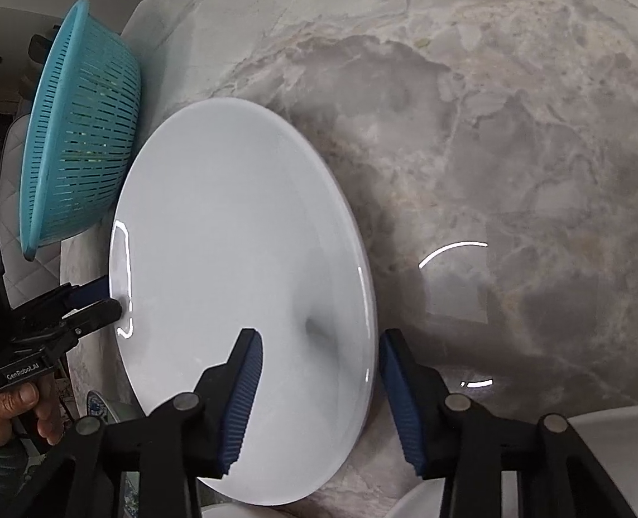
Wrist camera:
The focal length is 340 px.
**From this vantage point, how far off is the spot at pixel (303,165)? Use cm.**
About 11.7 centimeters.

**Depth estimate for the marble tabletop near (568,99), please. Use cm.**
I'd estimate 8.3 centimeters.

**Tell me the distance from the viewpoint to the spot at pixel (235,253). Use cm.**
I'd say 15.4 centimeters.

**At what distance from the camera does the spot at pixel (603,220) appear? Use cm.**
8.0 centimeters or so.

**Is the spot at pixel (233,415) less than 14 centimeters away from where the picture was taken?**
yes

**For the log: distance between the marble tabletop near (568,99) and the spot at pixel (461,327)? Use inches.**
~3.5 inches

